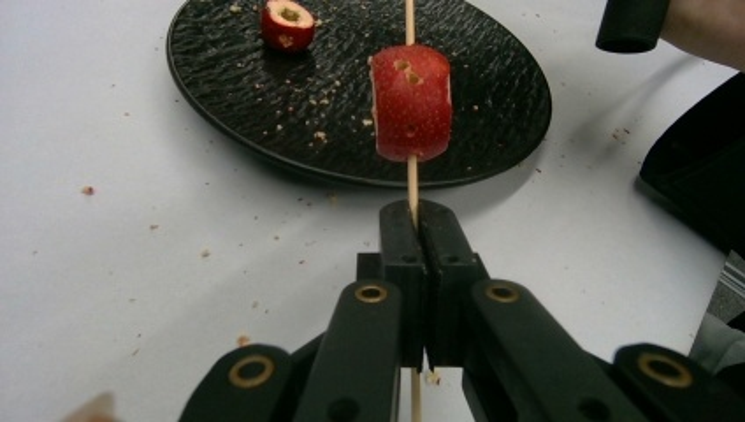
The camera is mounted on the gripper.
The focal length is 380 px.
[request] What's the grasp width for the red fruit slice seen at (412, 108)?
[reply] 19 millimeters
